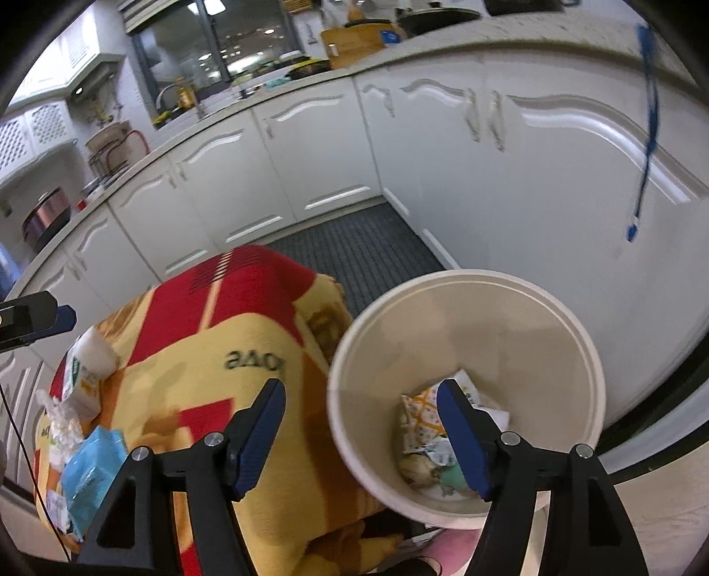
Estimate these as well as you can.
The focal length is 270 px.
Input: Point to the blanket. If something is missing from the image, reply 'n/a'.
Output: [213, 355]
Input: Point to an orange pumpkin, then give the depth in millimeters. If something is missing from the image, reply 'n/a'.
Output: n/a
Input: Find the bin. Give the pixel, then the depth in millimeters. If something is missing from the image, reply 'n/a'.
Output: [470, 288], 306 mm
Input: Give me the direct distance from the surface at [526, 148] to the surface at [320, 165]. [millimeters]
Output: About 1086 mm.
